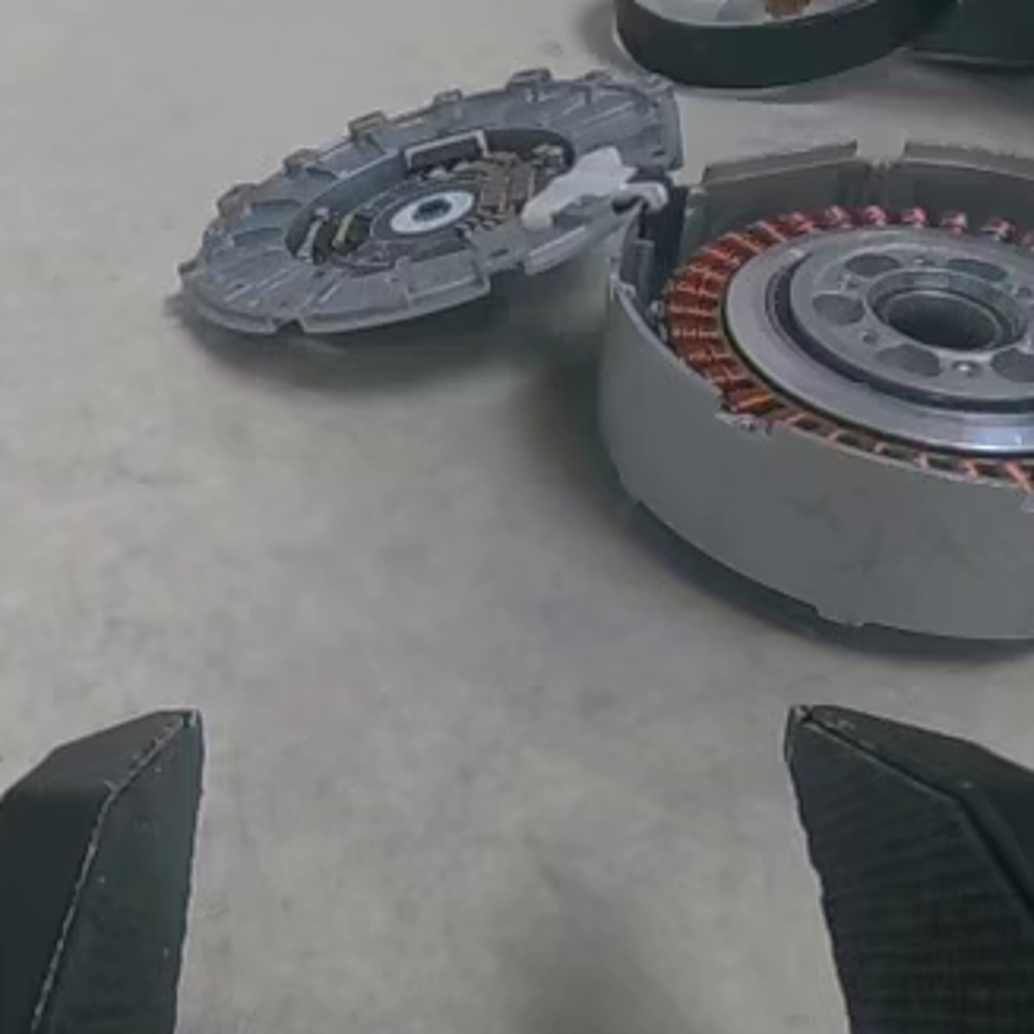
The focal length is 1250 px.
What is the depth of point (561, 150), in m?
0.22
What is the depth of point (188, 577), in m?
0.17
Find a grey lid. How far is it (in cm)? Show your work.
Pixel: (381, 226)
Edges: (182, 277), (677, 133)
Size in the image = √((677 − 182)² + (277 − 133)²) = 516 px
True size ≈ 8.7 cm
Distance from the camera = focal length × true size / size in the image = 1250 × 8.7 / 516 = 21.1 cm
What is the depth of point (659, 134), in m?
0.21
